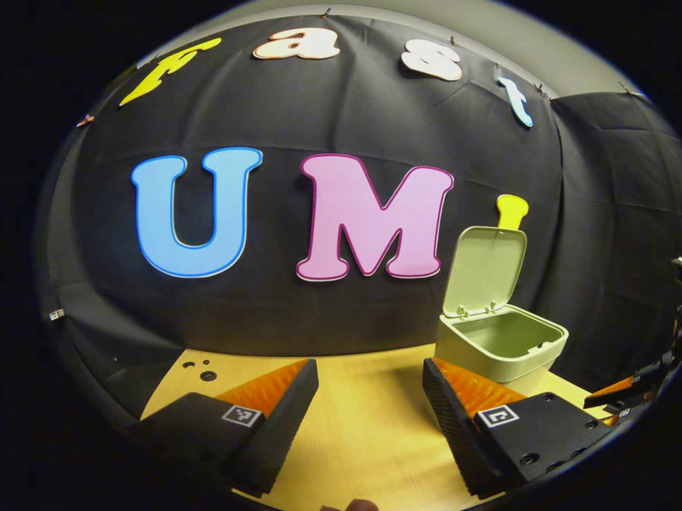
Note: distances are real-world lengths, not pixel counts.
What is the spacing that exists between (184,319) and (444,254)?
0.734 metres

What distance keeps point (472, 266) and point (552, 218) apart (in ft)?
2.066

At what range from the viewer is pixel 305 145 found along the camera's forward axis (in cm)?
41.9

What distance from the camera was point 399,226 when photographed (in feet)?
1.635

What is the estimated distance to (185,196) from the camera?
1.296 ft

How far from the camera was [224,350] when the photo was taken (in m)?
0.567

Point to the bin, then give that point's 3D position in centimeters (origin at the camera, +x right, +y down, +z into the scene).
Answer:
(501, 348), at (36.9, 25.0, 39.1)

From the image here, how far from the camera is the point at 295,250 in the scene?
47.7cm

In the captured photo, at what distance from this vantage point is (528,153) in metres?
0.508

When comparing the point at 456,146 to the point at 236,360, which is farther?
the point at 236,360

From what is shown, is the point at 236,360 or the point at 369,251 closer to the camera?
the point at 369,251

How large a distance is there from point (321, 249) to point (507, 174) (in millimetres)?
605

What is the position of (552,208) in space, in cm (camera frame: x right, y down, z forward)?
(79.2, -21.7, 56.8)

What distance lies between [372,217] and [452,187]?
0.763 feet

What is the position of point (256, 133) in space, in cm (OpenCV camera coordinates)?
(-18.7, -28.8, 39.3)

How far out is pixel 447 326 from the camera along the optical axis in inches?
13.51

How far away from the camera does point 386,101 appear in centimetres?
42.4

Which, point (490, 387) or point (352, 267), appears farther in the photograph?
point (352, 267)
